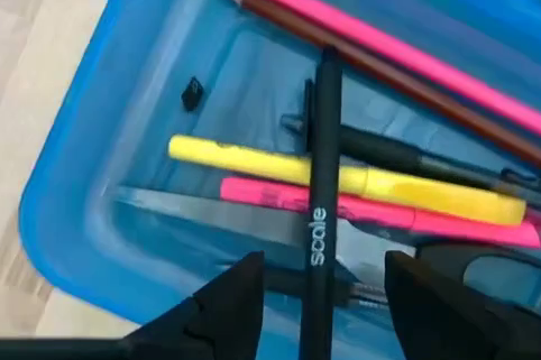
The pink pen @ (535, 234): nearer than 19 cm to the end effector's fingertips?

Yes

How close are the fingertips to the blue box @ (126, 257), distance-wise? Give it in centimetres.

Around 7.4 cm to the blue box @ (126, 257).

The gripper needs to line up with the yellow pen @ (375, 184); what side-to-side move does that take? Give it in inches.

That's 0.7 in to the right.

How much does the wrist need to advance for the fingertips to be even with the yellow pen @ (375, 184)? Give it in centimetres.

The yellow pen @ (375, 184): 1.6 cm.

